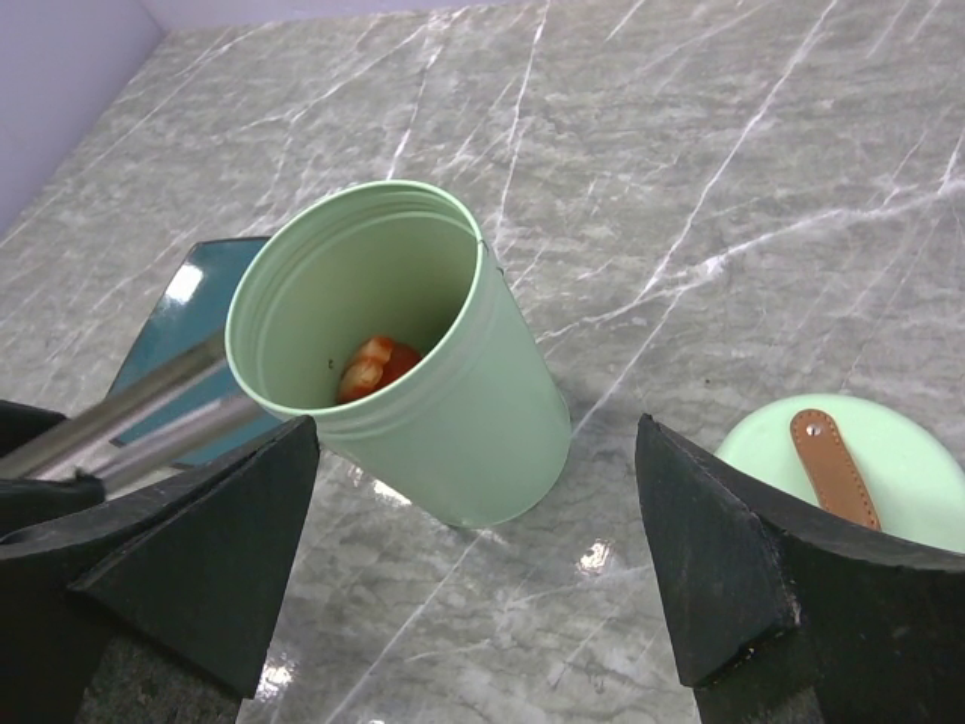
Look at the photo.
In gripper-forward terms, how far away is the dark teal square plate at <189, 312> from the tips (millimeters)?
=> 234 millimeters.
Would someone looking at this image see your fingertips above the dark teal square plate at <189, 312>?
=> No.
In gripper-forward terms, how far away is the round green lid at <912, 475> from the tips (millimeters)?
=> 41 millimeters.
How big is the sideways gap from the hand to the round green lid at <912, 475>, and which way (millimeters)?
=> Right: 183 millimeters.
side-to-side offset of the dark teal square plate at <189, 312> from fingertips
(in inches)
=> Left: 9.1 inches.
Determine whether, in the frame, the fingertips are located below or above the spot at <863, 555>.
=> Above.
